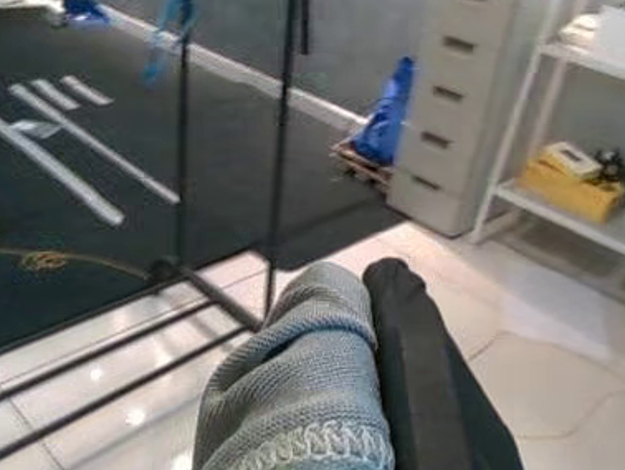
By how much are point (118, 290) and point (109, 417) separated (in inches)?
13.68

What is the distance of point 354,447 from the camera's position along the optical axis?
7.9 centimetres

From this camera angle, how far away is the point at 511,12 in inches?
63.71

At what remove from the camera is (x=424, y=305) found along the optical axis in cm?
9.1

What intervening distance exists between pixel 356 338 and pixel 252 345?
1.5 centimetres

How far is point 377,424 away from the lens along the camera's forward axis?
8.0 cm

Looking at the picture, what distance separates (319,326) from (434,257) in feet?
5.851

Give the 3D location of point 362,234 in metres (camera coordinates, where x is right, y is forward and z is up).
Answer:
(0.141, 1.858, 0.004)

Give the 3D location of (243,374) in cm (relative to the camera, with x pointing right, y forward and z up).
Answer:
(-0.9, 8.4, -1.7)

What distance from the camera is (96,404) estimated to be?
1158 mm

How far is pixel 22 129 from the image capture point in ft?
6.561

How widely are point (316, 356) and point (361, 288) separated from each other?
1.8cm

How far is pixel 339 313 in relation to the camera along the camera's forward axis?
84 mm

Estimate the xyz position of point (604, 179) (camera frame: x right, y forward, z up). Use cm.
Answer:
(79.0, 179.1, 15.1)

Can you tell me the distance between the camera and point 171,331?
55.09 inches

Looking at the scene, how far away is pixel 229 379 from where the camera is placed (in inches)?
3.60

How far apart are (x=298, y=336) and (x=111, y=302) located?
142.9 cm
